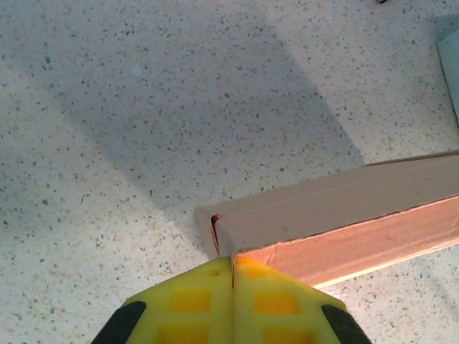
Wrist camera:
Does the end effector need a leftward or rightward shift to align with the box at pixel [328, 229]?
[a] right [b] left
[a] right
